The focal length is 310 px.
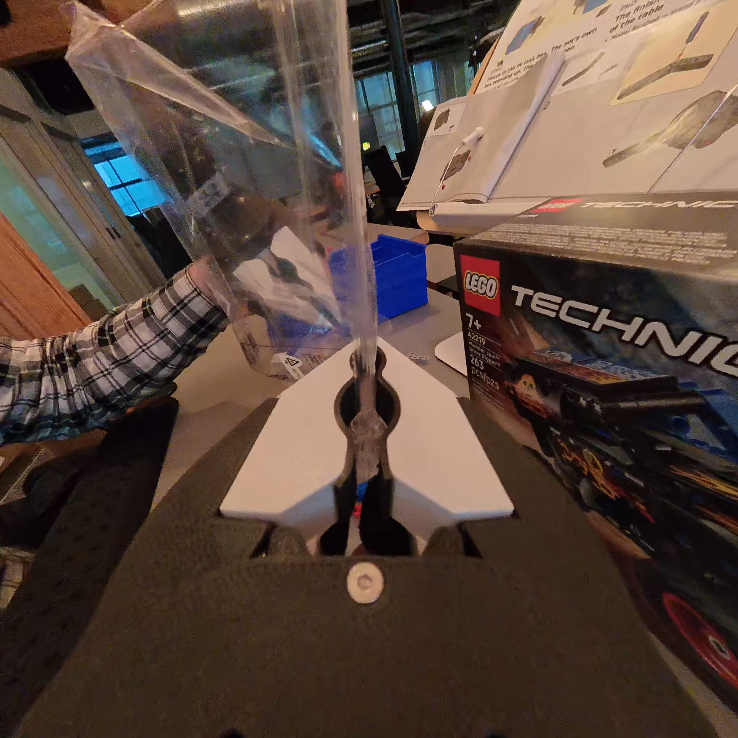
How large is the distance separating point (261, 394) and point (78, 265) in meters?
4.67

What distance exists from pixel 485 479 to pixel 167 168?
0.14m

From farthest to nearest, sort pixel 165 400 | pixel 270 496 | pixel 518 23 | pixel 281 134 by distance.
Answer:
1. pixel 165 400
2. pixel 518 23
3. pixel 281 134
4. pixel 270 496

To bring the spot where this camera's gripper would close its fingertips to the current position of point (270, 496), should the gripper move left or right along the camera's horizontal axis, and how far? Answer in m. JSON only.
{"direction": "left", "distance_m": 0.022}

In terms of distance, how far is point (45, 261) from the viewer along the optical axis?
10.666 feet

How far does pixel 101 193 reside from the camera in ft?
14.87

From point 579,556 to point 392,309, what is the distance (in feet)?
1.66

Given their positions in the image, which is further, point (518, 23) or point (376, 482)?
point (518, 23)

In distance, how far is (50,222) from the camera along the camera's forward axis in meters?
3.37

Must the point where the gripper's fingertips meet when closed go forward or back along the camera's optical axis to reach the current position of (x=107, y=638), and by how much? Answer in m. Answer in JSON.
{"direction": "back", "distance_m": 0.106}

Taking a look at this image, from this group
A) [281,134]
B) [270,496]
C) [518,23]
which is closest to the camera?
[270,496]

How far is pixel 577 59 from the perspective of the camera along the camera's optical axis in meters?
0.25

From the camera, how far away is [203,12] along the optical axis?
0.253 feet

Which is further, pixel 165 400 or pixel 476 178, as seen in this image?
pixel 165 400

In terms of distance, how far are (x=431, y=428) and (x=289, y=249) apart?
0.279 feet

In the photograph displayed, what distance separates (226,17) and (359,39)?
22.632ft

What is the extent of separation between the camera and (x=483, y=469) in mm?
73

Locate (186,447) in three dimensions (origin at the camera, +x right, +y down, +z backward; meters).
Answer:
(-0.244, 0.105, -0.413)

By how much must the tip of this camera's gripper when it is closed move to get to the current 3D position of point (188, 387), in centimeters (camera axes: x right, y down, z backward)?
(-32.7, 4.9, -40.7)

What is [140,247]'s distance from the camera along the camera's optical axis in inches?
196.06

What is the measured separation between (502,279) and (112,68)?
0.529 feet

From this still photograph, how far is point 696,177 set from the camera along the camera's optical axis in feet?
0.54

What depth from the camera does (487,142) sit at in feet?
1.00

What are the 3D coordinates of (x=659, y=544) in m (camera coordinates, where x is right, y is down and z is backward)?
(0.123, 0.075, -0.131)

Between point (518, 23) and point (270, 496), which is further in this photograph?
point (518, 23)

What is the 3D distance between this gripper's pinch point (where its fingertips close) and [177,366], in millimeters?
356

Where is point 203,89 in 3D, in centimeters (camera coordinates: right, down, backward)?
(-4.7, -8.0, -8.9)
